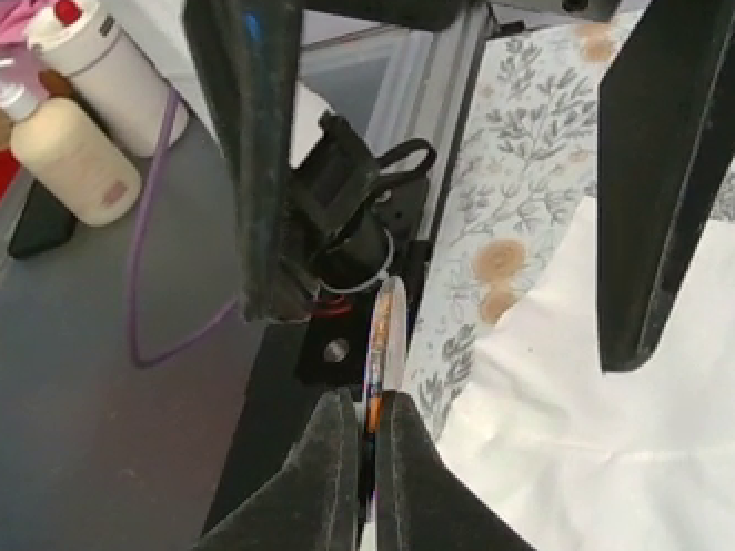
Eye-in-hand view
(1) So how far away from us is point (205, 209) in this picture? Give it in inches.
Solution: It's about 33.0 in away.
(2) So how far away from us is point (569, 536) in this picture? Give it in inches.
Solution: It's about 18.9 in away.
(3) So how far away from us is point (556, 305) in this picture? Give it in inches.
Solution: It's about 22.8 in away.
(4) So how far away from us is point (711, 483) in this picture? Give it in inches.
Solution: It's about 18.2 in away.
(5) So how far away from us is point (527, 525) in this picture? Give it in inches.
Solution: It's about 19.5 in away.
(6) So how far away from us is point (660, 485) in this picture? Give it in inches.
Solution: It's about 18.7 in away.
